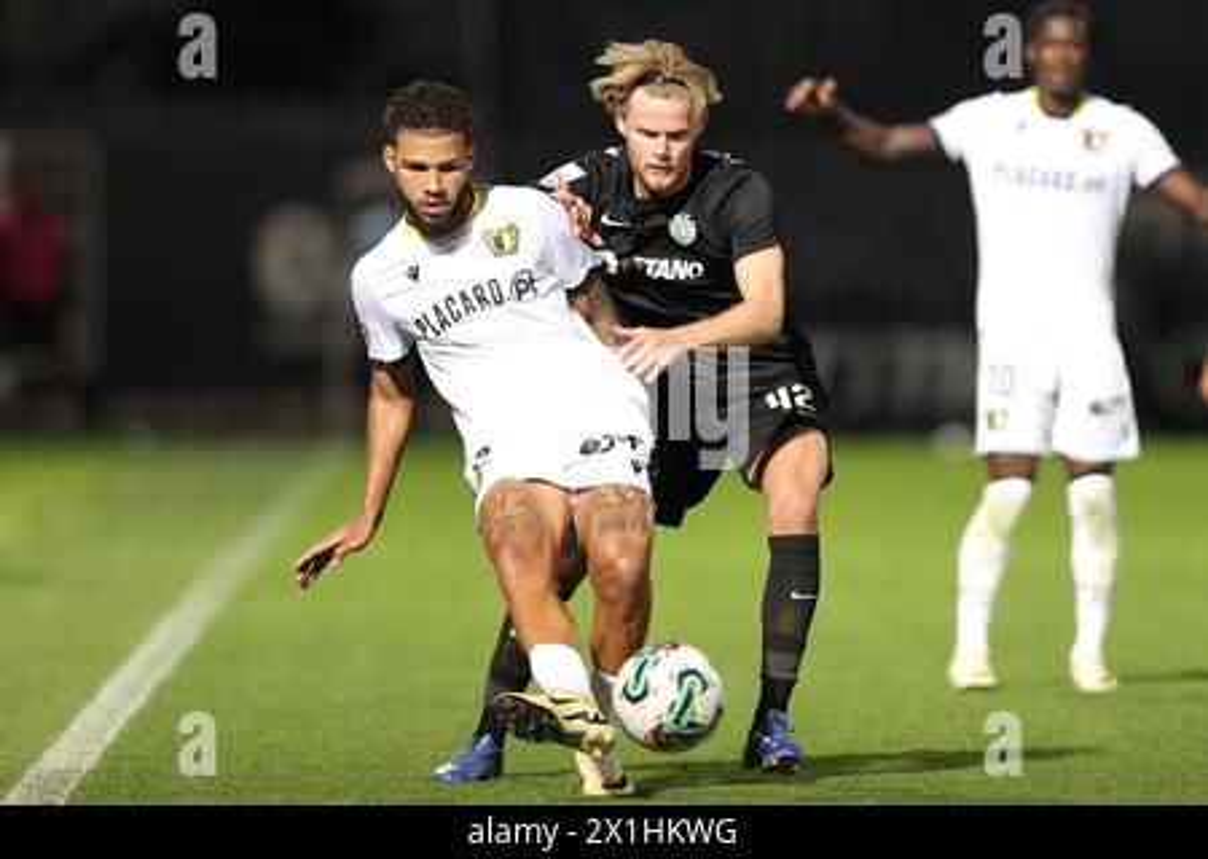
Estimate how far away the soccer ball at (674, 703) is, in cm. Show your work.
Edge pixels: (611, 697), (724, 697)
Real size ≈ 28.7 cm
Size in the image = 724 − 611 = 113 px
Focal length ≈ 6560 px
Depth = focal length × real size ÷ size in the image = 6560 × 28.7 ÷ 113 = 1666.1 cm
